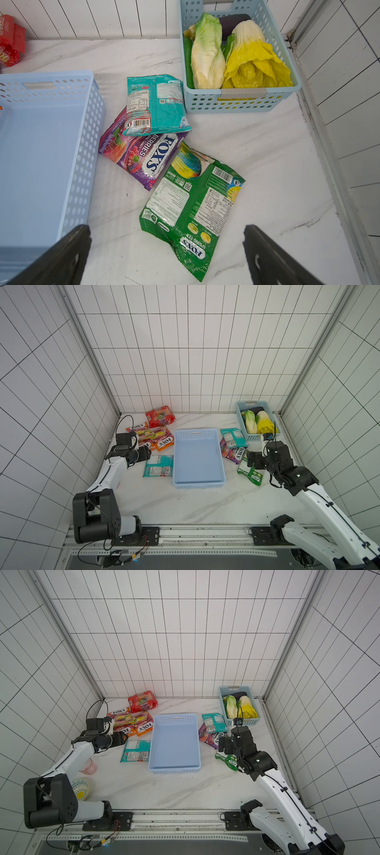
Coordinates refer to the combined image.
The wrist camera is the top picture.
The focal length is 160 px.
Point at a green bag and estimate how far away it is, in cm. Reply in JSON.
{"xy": [191, 207], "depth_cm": 27.4}
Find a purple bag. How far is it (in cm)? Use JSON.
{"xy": [142, 155], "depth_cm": 30.9}
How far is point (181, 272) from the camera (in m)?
0.255
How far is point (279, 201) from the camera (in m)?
0.292
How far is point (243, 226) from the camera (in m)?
0.278
